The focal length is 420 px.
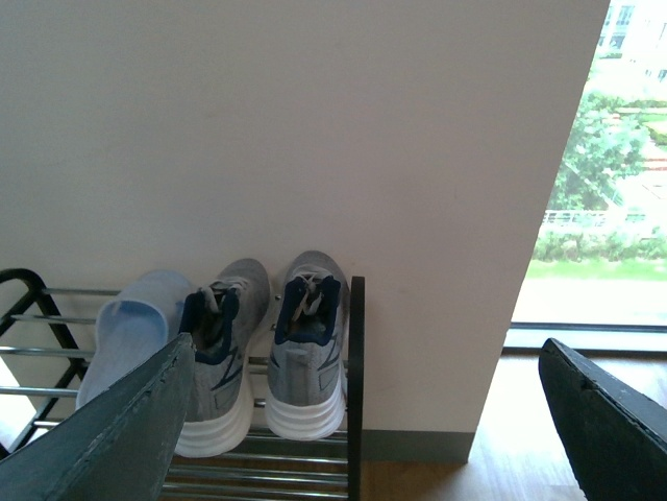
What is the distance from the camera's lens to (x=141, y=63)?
0.487 metres

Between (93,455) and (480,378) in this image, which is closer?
(93,455)

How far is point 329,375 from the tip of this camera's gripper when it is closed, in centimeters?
34.4

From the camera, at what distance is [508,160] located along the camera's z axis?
532 millimetres

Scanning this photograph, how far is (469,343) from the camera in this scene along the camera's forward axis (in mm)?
696

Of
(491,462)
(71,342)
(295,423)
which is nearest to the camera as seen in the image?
(295,423)

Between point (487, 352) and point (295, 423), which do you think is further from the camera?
point (487, 352)

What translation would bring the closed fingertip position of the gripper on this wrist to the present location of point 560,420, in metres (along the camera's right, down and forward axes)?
(0.042, 0.014, -0.010)

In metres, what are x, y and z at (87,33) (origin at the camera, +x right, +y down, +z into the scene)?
(-0.283, -0.254, 0.472)

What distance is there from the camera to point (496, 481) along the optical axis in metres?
0.903

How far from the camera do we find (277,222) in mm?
593

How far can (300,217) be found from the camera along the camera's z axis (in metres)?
0.587

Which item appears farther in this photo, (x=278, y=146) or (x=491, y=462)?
(x=491, y=462)

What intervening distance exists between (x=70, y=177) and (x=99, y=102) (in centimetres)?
12.5

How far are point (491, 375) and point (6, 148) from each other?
82.9 centimetres

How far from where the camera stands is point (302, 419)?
0.420 metres

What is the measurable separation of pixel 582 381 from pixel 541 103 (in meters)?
0.499

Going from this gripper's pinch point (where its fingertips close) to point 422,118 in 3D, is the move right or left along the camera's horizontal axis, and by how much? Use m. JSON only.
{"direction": "right", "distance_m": 0.102}

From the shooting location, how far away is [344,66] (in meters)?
0.481

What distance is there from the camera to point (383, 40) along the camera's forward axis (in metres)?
0.465

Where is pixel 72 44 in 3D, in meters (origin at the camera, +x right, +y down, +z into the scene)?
(-0.304, -0.246, 0.478)

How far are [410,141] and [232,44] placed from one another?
240 millimetres

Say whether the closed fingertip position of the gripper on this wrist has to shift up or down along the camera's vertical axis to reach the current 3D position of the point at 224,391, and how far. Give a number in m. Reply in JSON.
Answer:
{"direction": "down", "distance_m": 0.112}

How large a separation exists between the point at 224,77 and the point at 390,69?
0.196m

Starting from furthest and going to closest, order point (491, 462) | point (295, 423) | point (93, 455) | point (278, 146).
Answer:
point (491, 462)
point (278, 146)
point (295, 423)
point (93, 455)

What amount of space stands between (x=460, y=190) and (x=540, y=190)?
10.7cm

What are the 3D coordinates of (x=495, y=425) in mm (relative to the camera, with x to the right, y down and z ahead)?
(403, 422, 1026)
